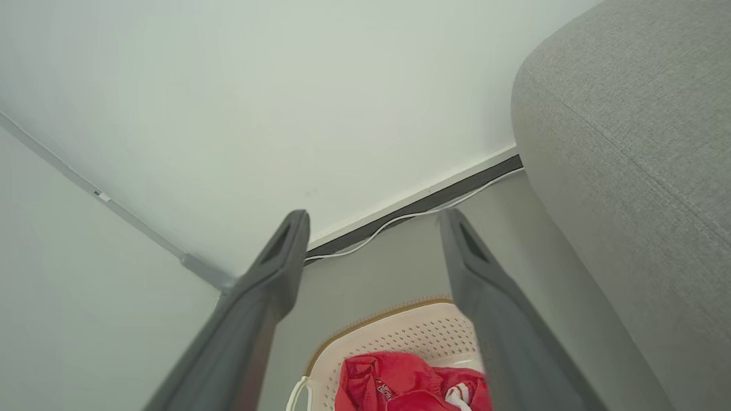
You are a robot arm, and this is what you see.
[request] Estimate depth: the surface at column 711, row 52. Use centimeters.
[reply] It's 23.4 centimeters away.
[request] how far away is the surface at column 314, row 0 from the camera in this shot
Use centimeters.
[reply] Somewhere near 51.7 centimeters.
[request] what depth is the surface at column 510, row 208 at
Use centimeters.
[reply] That's 66.3 centimeters.
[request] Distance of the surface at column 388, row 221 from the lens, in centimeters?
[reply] The depth is 81.5 centimeters.
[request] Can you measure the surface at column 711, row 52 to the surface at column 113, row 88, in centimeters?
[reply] My estimate is 82.9 centimeters.
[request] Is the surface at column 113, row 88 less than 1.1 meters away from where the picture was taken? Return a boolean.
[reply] True
